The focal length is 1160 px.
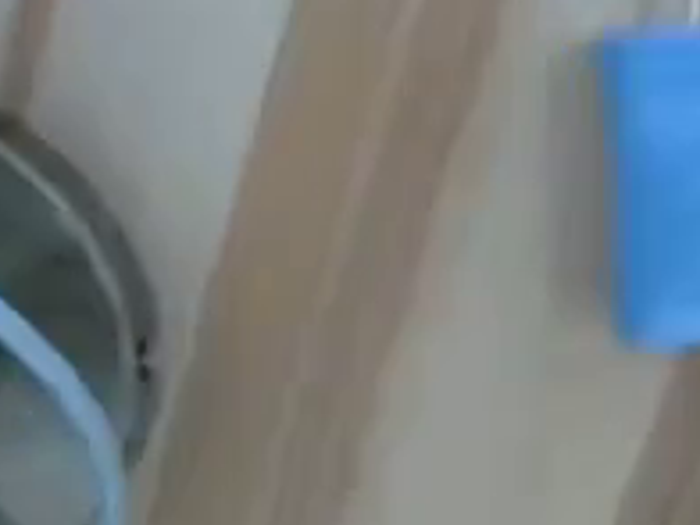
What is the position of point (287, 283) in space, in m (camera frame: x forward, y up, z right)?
(0.233, -0.005, -0.011)

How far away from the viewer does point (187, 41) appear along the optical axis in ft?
0.749

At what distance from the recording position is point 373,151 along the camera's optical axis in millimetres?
228

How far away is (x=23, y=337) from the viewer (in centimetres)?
19.2

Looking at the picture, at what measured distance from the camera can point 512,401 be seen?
0.232 meters

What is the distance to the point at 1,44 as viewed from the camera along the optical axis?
232 mm

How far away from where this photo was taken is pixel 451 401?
0.233 metres

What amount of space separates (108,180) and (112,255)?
0.015 m

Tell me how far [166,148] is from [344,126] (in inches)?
1.27

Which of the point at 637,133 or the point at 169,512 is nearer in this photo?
the point at 637,133

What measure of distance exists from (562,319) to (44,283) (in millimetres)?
92

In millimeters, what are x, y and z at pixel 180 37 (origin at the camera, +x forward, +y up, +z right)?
(228, 39, -28)

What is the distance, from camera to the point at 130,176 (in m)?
0.233

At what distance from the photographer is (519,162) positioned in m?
0.225

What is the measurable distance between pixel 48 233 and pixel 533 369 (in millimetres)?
90

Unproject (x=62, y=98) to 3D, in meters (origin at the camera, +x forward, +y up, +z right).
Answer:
(0.232, 0.028, -0.049)

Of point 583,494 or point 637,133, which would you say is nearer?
point 637,133

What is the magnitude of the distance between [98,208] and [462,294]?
2.65 inches

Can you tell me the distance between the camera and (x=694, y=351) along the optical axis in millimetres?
227

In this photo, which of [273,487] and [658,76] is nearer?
[658,76]
